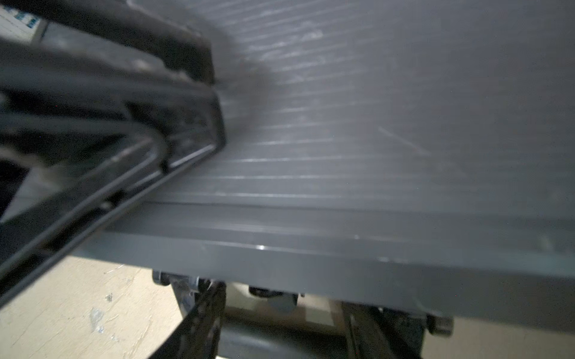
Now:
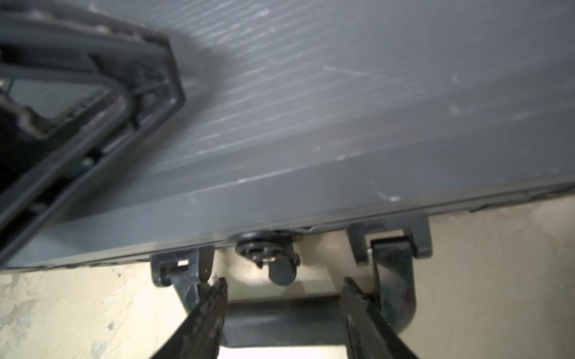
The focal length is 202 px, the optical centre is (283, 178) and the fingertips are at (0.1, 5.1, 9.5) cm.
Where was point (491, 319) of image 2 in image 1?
out of view
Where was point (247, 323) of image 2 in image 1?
[239, 340]
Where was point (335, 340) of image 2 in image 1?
out of view
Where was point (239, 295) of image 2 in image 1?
[235, 303]
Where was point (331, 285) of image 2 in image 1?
[331, 321]
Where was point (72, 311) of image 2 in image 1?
[76, 273]
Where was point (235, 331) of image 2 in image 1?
[226, 343]
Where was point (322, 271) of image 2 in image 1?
[324, 302]
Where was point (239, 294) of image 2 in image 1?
[235, 301]
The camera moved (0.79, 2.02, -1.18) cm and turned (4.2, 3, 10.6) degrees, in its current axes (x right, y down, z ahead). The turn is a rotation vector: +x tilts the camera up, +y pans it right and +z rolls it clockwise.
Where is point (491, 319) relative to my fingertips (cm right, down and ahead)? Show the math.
Match in image 1: out of view, so can't triangulate
Estimated depth ≈ 11.5 cm
Right of the camera ≈ 11.9 cm
Down from the camera ≈ 7.6 cm
From the fingertips = (right, down, depth) − fingertips = (11.9, 7.6, 11.5) − (0.1, 5.1, 9.5) = (11.8, 2.5, 2.0) cm
Between the fingers? no
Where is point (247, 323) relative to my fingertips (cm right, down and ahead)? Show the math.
Match in image 1: (239, 340)
Lens distortion: small
With the camera's turn undone = (239, 340) rotated by (-4.2, -3, -10.6) degrees = (259, 374)
Parallax in y = 374 − 323 = 51 px
Pixels from centre = 374 − 178 = 196 px
Depth = (focal length × move down − pixels from centre × move ahead) ÷ parallax = (202 × 2.02 − 196 × (-1.18)) ÷ 51 = (408.04 − (-231.28)) ÷ 51 = 639.32 ÷ 51 = 12.5 cm
Right of the camera ≈ -2.2 cm
Down from the camera ≈ 8.4 cm
From the fingertips = (right, down, depth) − fingertips = (-2.2, 8.4, 12.5) − (0.1, 5.1, 9.5) = (-2.3, 3.3, 3.0) cm
Between the fingers? no
